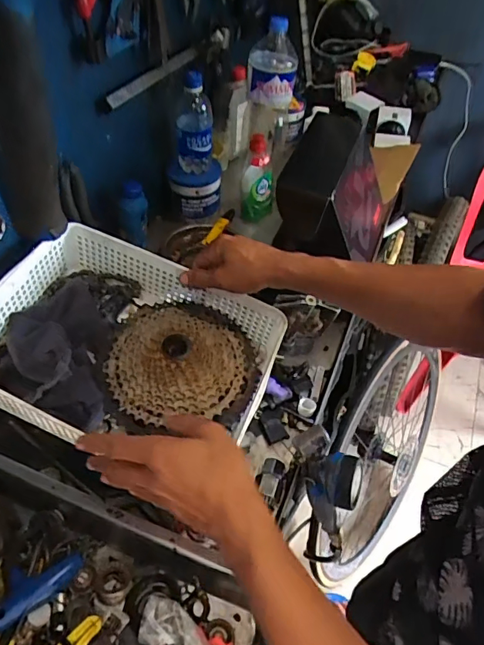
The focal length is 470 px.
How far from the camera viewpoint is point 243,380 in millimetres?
566

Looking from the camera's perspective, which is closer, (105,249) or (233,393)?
(233,393)

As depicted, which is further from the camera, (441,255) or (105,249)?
(441,255)

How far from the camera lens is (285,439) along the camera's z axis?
0.617 meters

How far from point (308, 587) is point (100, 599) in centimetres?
22.6

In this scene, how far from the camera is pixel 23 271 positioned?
577 millimetres

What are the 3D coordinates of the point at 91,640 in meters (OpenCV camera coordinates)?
(-0.136, 0.287, 0.422)

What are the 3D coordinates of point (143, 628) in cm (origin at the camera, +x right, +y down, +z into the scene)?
(-8.9, 27.6, 42.0)

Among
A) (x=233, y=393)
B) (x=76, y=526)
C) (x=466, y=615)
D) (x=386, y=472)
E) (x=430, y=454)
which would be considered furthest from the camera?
(x=430, y=454)

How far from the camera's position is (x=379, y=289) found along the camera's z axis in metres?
0.485

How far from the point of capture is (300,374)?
67.5cm

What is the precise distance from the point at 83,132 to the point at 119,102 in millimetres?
77

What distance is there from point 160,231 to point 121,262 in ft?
0.846

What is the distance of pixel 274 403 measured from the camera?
0.635 metres

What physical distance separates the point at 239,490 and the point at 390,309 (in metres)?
0.247

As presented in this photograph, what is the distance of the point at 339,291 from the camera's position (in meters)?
0.511

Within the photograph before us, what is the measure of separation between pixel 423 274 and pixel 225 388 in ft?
0.828

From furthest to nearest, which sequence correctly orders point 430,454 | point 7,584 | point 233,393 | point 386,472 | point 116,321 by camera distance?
1. point 430,454
2. point 386,472
3. point 116,321
4. point 233,393
5. point 7,584

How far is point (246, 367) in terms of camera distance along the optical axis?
57.7 centimetres

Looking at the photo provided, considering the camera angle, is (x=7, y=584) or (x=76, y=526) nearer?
(x=7, y=584)

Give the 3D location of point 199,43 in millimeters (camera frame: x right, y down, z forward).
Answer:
(-80, -522, 871)

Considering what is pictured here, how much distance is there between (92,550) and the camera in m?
0.468

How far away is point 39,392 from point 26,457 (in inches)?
6.66
